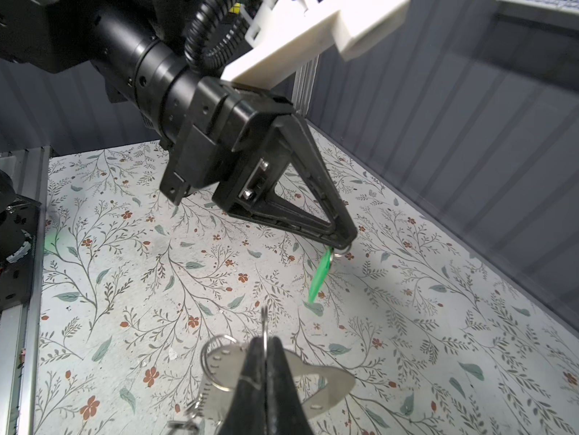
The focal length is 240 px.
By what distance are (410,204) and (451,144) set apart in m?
0.144

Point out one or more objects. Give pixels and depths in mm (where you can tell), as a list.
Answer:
- green-tagged key (320, 277)
- table (459, 301): 445 mm
- keyring (342, 252)

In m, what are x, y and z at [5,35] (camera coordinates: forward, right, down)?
(0.121, -0.161, -0.097)

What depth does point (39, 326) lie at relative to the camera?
294mm

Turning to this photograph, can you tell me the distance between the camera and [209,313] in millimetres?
349

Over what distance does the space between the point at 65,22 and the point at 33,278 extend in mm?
376

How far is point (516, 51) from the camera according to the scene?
1.402ft

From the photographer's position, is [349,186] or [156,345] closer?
[156,345]

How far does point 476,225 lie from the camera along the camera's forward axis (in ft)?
1.802

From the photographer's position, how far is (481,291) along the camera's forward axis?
0.469 metres

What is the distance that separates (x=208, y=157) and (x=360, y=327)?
1.150 feet

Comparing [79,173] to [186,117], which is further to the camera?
[79,173]

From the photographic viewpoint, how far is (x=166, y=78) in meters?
0.134

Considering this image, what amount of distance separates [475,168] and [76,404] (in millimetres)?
720

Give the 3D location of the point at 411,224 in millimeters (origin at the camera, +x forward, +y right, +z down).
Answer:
(558, 261, 13)

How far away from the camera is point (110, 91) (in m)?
0.154

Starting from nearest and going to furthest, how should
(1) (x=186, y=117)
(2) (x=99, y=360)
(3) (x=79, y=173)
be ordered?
(1) (x=186, y=117) < (2) (x=99, y=360) < (3) (x=79, y=173)

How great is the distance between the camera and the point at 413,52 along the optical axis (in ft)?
1.803
